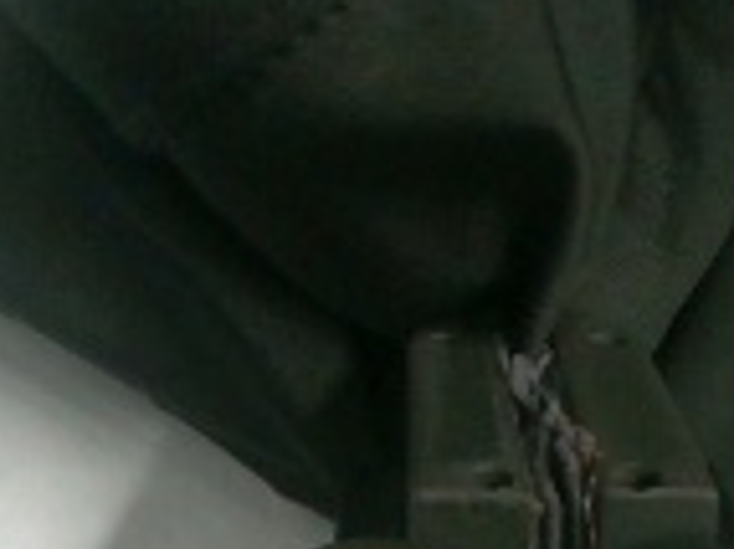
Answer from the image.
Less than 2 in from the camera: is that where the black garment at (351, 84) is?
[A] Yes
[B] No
B
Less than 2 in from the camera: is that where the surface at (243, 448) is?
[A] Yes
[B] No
B
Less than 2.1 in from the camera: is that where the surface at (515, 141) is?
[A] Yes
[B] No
B
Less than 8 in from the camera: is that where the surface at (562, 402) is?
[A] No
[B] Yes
B
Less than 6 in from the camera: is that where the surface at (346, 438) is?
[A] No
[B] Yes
B
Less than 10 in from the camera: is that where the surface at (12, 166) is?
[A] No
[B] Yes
B
